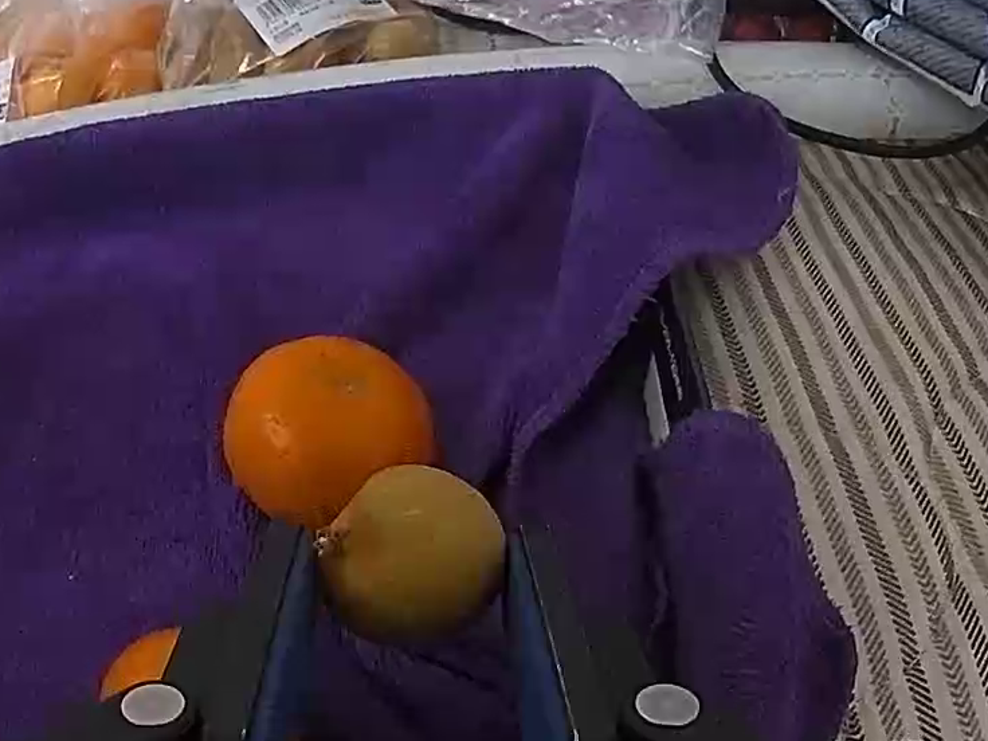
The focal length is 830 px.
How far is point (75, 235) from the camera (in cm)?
25.7
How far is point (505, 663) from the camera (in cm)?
13.5
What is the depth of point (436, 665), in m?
0.138
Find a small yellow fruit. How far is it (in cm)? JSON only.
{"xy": [411, 560], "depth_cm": 11.2}
